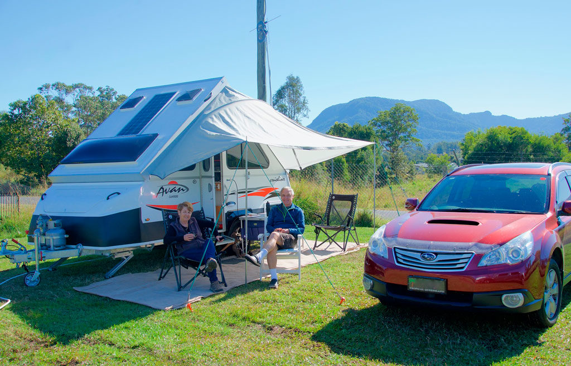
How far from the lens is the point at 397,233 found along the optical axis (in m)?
4.16

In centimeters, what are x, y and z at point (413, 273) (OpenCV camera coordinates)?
(114, 81, 377)

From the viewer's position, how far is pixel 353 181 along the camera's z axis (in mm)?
13492

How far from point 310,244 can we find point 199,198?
277 centimetres

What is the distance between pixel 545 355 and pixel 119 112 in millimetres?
7339

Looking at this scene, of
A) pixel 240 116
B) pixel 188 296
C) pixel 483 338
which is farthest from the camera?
pixel 240 116

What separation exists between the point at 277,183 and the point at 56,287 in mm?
4316

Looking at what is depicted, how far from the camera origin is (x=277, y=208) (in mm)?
6363

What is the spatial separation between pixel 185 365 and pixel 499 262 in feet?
8.97

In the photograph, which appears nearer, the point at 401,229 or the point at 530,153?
the point at 401,229

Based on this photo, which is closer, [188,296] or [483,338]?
[483,338]

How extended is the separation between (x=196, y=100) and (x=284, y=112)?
4876 cm

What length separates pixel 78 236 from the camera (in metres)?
5.92

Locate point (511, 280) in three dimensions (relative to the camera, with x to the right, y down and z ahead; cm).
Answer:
(185, 80, 346)

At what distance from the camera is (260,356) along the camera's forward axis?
3.59m

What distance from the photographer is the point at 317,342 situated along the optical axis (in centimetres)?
383

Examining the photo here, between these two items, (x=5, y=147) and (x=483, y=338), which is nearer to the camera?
(x=483, y=338)

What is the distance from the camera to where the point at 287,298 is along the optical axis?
5098 millimetres

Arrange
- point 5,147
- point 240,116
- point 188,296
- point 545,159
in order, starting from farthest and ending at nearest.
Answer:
point 5,147
point 545,159
point 240,116
point 188,296

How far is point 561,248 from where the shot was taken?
4.09 metres

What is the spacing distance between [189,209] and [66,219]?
1.86 m

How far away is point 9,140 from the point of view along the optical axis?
2564 centimetres

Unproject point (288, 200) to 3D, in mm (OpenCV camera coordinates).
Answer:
(46, 267, 6316)
